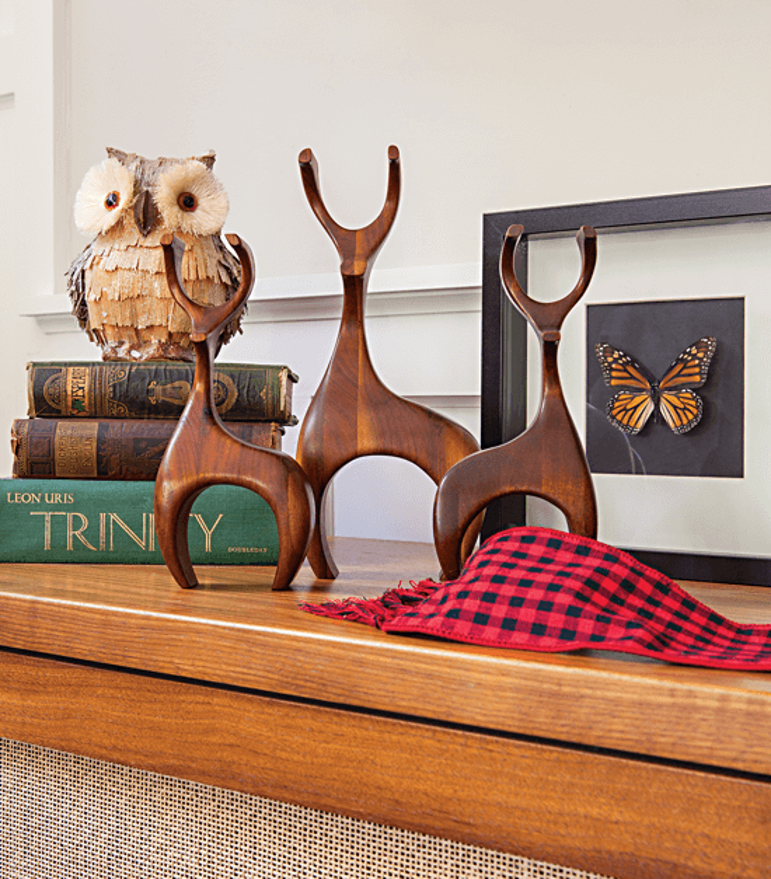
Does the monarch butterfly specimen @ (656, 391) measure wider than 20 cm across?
No.
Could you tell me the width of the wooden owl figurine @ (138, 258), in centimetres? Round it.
Somewhere near 14 cm.
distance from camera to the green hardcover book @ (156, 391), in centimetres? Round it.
It's 109 cm away.
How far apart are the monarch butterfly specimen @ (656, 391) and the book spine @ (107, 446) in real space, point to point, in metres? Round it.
Approximately 0.46 m.
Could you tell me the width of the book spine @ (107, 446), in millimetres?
Around 47 mm, I'd say.
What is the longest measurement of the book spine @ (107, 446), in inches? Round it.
Roughly 9 in at its longest.
